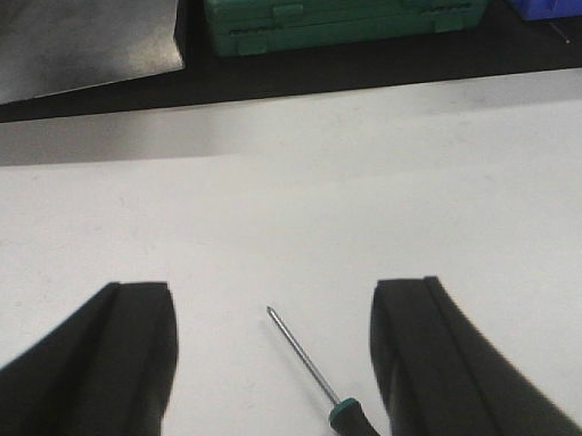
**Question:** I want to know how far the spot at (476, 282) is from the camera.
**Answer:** 501 mm.

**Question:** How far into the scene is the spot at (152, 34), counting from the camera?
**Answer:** 635 mm.

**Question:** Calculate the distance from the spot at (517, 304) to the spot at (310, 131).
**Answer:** 286 mm.

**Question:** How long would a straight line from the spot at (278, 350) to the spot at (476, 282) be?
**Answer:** 182 mm.

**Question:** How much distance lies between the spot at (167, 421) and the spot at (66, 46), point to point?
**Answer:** 459 mm.

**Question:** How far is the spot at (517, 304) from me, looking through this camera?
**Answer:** 486 mm.

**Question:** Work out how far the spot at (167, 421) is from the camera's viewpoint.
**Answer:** 424 mm.

